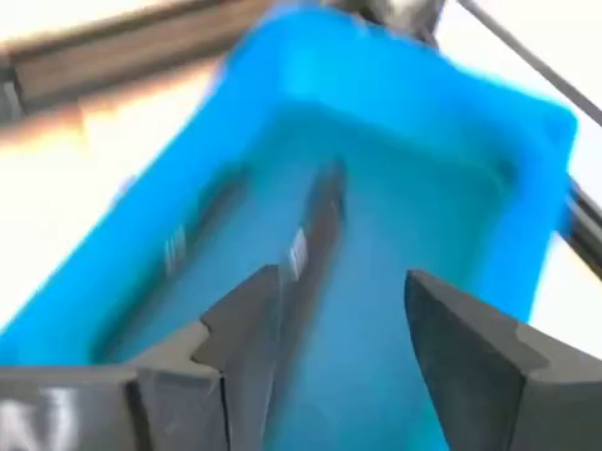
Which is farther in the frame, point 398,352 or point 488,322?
point 398,352

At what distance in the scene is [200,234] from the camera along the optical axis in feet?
0.779

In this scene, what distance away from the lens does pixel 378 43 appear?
0.797ft

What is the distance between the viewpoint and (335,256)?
238 mm

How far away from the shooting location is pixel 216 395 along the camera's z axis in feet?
0.203

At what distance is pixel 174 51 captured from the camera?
0.295m

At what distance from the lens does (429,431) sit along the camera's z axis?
0.189 meters

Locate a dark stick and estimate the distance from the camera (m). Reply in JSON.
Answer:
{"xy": [311, 244], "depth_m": 0.238}

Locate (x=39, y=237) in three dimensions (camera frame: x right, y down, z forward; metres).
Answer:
(-0.152, 0.007, 0.233)

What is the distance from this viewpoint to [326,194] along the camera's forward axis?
255 millimetres

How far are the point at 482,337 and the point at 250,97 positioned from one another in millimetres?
227

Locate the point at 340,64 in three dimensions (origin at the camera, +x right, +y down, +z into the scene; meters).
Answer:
(0.026, -0.105, 0.266)

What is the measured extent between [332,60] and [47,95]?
19.6cm

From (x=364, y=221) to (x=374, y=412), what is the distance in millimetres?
108

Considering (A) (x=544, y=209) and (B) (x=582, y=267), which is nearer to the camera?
(A) (x=544, y=209)

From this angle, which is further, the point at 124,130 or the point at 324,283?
the point at 124,130

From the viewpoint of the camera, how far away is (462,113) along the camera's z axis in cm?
25.4

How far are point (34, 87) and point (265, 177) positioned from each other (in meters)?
0.169
